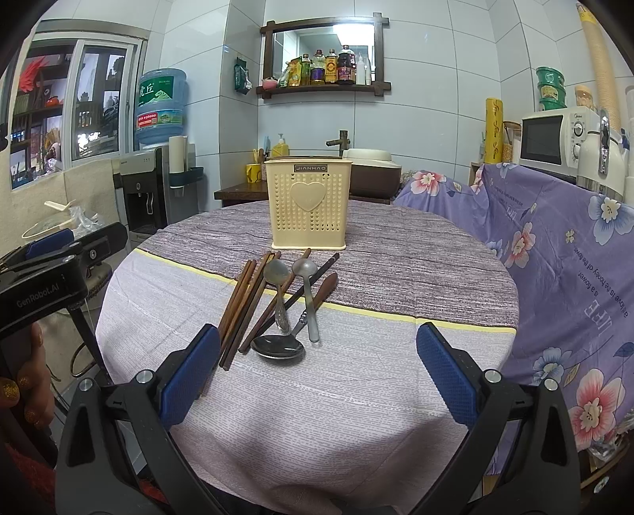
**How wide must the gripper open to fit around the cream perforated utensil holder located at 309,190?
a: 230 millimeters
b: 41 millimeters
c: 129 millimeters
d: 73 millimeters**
c

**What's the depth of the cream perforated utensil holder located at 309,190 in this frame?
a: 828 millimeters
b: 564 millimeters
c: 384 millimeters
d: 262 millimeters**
c

